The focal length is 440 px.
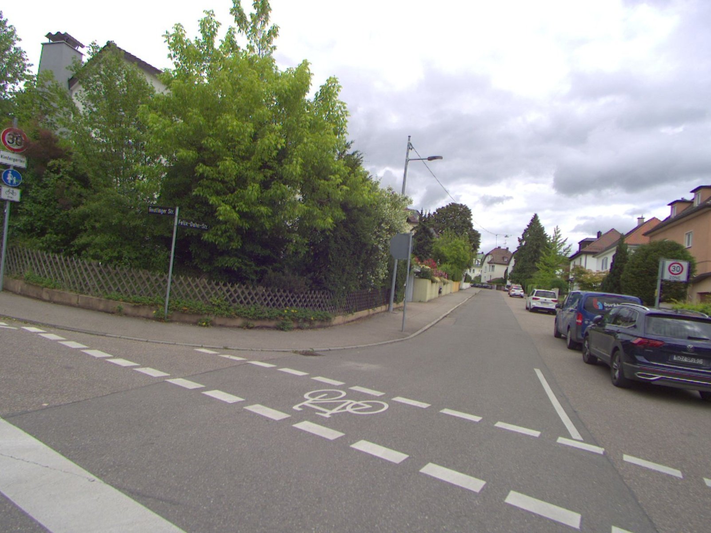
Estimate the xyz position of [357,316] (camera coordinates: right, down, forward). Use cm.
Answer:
(7, 178, 1615)

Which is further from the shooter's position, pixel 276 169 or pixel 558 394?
pixel 276 169

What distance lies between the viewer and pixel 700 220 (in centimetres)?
3028

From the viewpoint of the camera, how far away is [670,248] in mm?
27927

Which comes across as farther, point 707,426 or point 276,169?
point 276,169

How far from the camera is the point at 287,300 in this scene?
12.1 metres

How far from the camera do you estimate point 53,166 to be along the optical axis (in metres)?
11.4

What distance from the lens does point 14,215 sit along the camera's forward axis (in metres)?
11.6

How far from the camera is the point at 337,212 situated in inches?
470

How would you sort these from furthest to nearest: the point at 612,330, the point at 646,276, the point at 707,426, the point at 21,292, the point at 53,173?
the point at 646,276 → the point at 53,173 → the point at 21,292 → the point at 612,330 → the point at 707,426

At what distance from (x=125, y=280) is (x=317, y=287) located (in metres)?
5.38

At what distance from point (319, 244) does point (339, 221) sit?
2.92ft

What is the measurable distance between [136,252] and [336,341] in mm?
6035

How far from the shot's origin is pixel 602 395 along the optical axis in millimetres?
8106

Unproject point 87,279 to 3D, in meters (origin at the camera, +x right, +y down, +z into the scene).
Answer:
(-6.52, 0.30, 10.46)

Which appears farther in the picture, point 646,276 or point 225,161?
point 646,276

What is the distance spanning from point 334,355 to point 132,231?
7023mm

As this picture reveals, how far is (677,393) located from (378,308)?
11.4 meters

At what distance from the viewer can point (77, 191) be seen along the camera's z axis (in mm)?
11103

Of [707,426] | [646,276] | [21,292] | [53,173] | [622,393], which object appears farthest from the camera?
[646,276]

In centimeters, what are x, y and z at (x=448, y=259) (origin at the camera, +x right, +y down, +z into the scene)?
(1229, -86, 5902)

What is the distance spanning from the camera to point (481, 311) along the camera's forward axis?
27724 mm

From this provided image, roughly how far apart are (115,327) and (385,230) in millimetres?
10934
